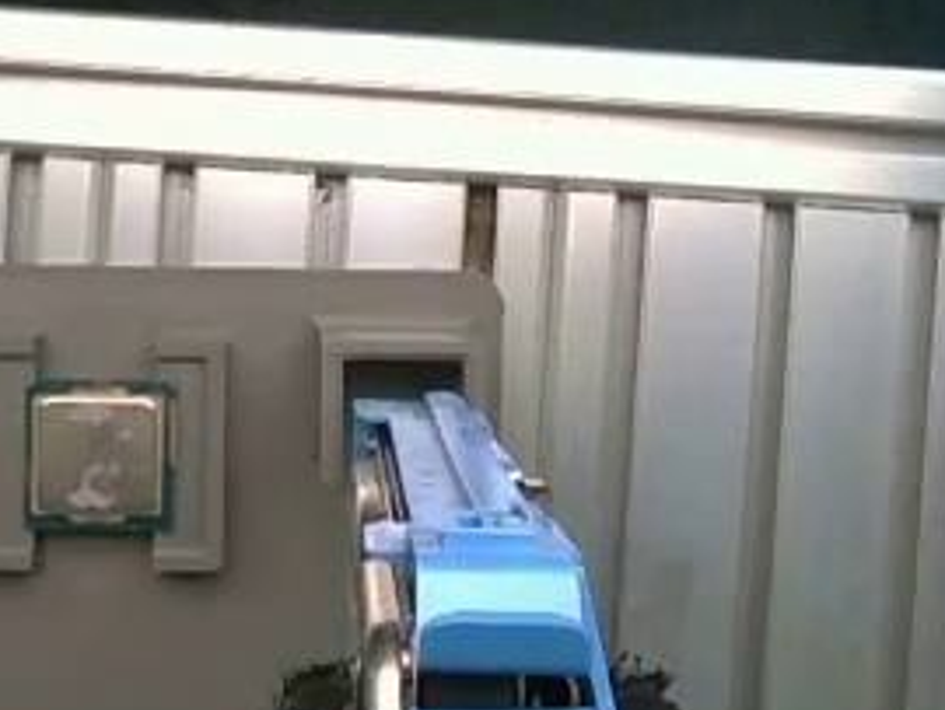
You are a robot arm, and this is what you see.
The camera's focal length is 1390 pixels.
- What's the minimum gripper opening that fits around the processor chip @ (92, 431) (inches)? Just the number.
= 1.3
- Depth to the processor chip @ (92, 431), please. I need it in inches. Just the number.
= 13.4
